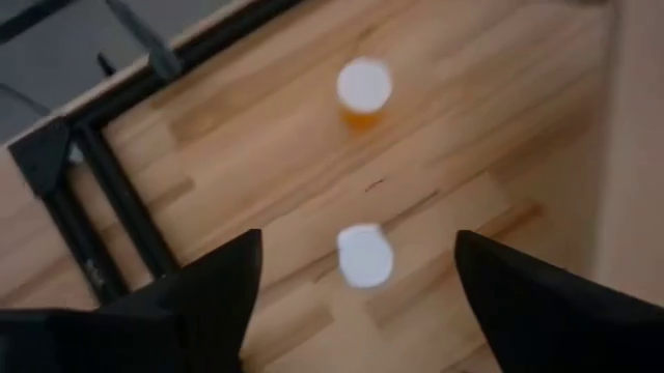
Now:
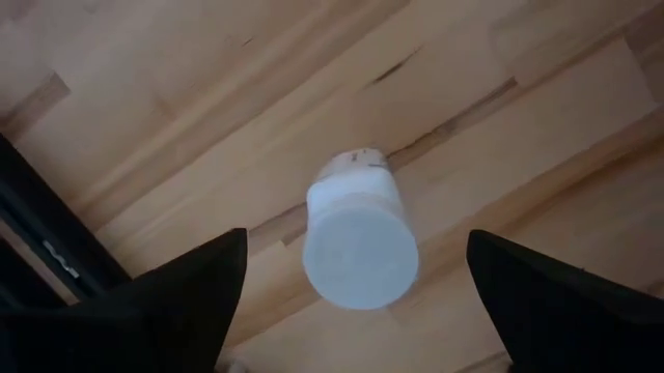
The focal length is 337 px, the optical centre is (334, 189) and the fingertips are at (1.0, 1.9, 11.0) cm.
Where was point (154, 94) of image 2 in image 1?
[242, 193]
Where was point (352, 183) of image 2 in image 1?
[366, 229]
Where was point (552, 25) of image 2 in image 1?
[454, 164]
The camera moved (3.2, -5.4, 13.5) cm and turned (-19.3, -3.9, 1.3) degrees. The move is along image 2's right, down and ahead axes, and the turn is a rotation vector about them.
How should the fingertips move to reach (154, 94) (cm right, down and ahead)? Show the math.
In image 1: (242, 193)
Lens distortion: small
Corrected for the turn = (242, 193) rotated by (19.3, 3.9, -1.3) degrees = (261, 78)
Disparity in x = 261 - 154 = 107 px
Pixels from centre = 261 - 334 = -73 px
Depth = (focal length * move right - pixels from centre * move ahead) / disparity = (337 * 3.2 - (-73) * 13.5) / 107 = (1078.4 - (-985.5)) / 107 = 2063.9 / 107 = 19.3 cm
Right of the camera = (x - centre x) * depth / focal length = (154 - 334) * 19.3 / 337 = -10.3 cm
Down from the camera = (y - centre y) * depth / focal length = (94 - 189) * 19.3 / 337 = -5.4 cm
From the fingertips = (right, down, depth) - fingertips = (-10.3, -5.4, 19.3) - (1.0, 1.9, 11.0) = (-11.3, -7.3, 8.3) cm
Between the fingers? no
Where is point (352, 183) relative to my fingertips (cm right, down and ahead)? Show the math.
In image 1: (366, 229)
Lens distortion: small
Corrected for the turn = (366, 229) rotated by (19.3, 3.9, -1.3) degrees = (390, 113)
Disparity in y = 113 - 183 = -70 px
Pixels from centre = 113 - 189 = -76 px
Depth = (focal length * move down - pixels from centre * move ahead) / disparity = (337 * (-5.4) - (-76) * 13.5) / (-70) = (-1819.8 - (-1026)) / (-70) = -793.8 / (-70) = 11.3 cm
Right of the camera = (x - centre x) * depth / focal length = (352 - 334) * 11.3 / 337 = 0.6 cm
Down from the camera = (y - centre y) * depth / focal length = (183 - 189) * 11.3 / 337 = -0.2 cm
From the fingertips = (right, down, depth) - fingertips = (0.6, -0.2, 11.3) - (1.0, 1.9, 11.0) = (-0.4, -2.1, 0.3) cm
Between the fingers? no
